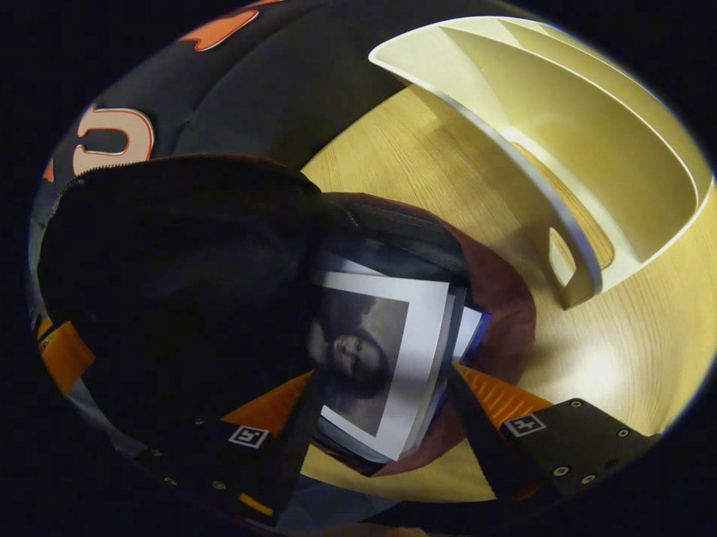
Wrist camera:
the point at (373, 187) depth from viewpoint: 32.9 cm
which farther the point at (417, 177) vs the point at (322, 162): the point at (322, 162)
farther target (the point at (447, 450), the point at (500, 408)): the point at (447, 450)
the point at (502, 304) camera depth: 17.8 cm
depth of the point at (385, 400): 16.5 cm
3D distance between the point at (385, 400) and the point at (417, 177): 28.5 cm
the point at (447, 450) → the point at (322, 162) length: 57.7 cm
